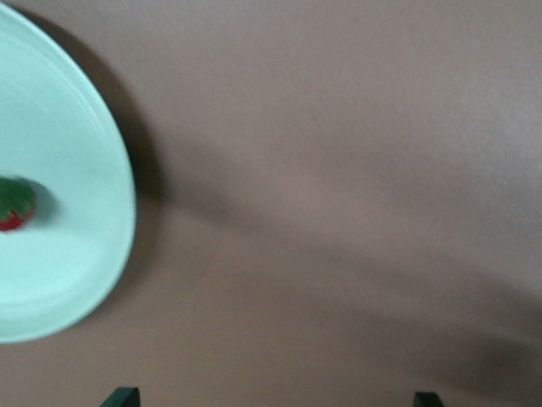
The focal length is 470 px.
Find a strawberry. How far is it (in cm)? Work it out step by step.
Pixel: (0, 201)
Edge pixels: (2, 177), (2, 230)
Size in the image = 230 − 177 = 53 px
Actual size ≈ 3.0 cm
Depth = focal length × actual size ÷ size in the image = 470 × 3.0 ÷ 53 = 26.6 cm
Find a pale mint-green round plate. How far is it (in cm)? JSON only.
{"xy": [8, 108], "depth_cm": 25.3}
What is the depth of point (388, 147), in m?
0.266
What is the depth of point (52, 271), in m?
0.286
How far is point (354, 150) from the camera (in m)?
0.266
